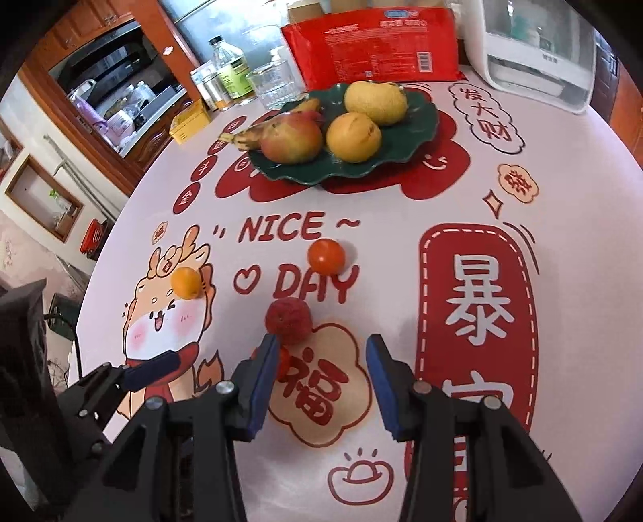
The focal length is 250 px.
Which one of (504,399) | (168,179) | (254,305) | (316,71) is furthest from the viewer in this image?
(168,179)

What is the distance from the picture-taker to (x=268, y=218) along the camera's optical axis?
24.3 cm

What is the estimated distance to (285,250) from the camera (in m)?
0.218

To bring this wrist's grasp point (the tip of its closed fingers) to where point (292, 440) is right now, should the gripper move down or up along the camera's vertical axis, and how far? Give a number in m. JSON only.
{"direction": "down", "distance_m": 0.081}

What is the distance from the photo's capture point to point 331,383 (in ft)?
0.517

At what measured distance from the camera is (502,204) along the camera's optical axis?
17.2 cm

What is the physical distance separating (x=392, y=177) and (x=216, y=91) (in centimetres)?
52.6

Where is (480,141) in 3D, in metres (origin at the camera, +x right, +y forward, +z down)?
(0.183, 0.209, -0.156)

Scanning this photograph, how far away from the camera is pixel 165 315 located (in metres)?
0.233

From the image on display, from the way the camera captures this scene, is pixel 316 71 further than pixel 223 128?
No

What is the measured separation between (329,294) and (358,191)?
0.105 meters

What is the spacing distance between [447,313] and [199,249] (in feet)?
0.846

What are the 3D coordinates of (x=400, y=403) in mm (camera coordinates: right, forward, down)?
(26, 71, 42)

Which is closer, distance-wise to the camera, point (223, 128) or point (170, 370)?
point (170, 370)

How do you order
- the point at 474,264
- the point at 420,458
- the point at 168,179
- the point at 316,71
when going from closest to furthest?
the point at 420,458 < the point at 474,264 < the point at 316,71 < the point at 168,179

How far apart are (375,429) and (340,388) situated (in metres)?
0.038

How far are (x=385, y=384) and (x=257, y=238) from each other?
192 mm

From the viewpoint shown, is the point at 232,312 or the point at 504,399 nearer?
the point at 504,399

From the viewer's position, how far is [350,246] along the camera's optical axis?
19.9 centimetres

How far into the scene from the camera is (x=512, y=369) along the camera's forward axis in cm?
12.1

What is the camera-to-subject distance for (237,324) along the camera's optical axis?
0.655 feet

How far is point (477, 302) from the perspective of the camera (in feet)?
0.490

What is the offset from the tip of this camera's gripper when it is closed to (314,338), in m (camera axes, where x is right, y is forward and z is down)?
(-0.007, 0.046, 0.009)

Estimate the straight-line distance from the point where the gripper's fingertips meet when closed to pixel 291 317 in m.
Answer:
0.038

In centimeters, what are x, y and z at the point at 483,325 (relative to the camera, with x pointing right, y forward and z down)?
(11.1, 14.2, 3.4)

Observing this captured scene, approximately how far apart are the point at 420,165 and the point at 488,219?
0.088m

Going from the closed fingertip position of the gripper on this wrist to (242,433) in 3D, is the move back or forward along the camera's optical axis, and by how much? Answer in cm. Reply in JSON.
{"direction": "back", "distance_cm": 6.7}
